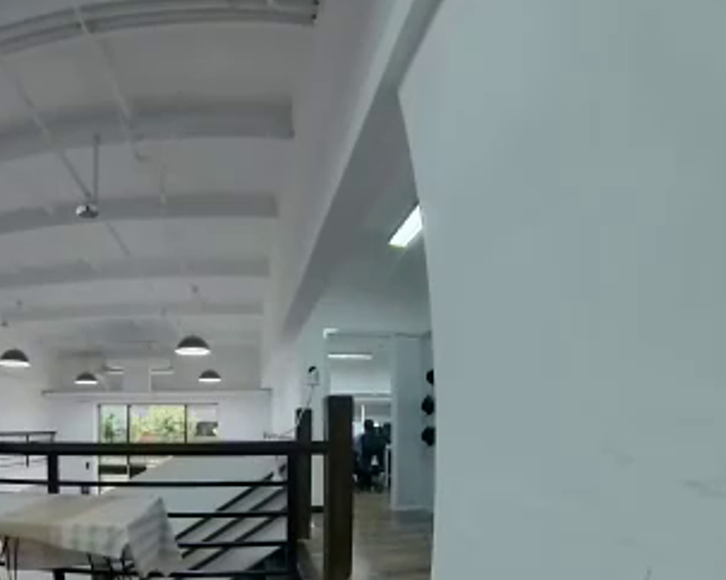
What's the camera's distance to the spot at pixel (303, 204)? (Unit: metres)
2.721 metres

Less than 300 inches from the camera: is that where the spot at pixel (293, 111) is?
Yes

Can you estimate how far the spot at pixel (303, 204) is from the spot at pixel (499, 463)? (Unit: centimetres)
238.8 centimetres

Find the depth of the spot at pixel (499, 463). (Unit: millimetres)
627 millimetres

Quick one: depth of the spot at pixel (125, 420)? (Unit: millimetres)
4579 millimetres

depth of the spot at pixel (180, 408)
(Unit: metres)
4.918 metres

